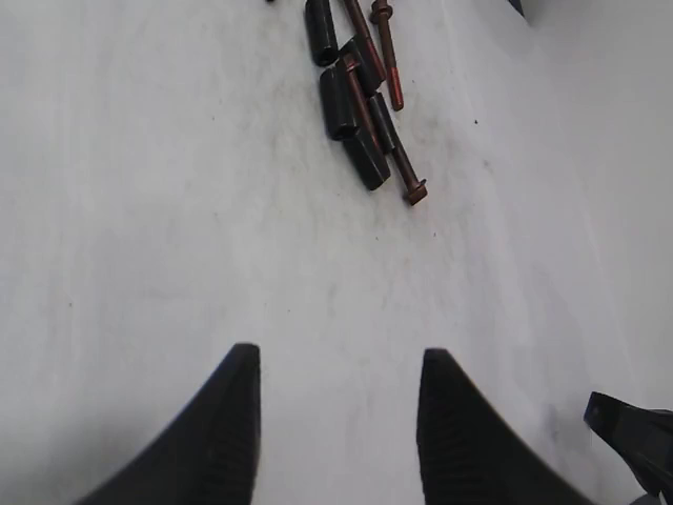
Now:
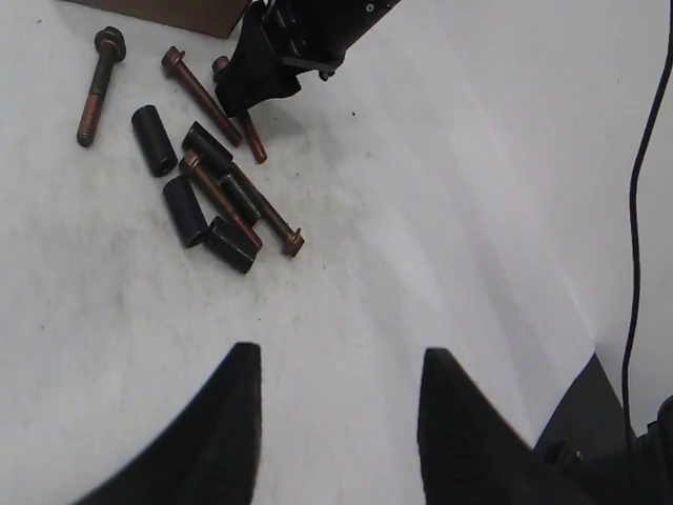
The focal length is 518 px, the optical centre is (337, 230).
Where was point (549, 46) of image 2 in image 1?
out of view
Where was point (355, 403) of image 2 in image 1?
hidden
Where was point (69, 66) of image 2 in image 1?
out of view
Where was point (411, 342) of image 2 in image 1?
[501, 337]
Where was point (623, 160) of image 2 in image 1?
out of view
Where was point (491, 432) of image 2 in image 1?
on the gripper
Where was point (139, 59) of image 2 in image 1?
out of view
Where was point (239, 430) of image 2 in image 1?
on the gripper
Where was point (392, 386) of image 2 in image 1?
[478, 368]
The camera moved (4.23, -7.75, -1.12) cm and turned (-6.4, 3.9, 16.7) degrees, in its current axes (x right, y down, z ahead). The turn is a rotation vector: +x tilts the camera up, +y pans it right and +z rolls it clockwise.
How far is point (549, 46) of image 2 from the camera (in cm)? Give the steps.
In image 1: out of view, so can't triangulate
Estimated depth ≈ 58.3 cm
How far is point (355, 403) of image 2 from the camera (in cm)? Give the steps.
In image 1: hidden, so can't triangulate
Estimated depth ≈ 31.0 cm
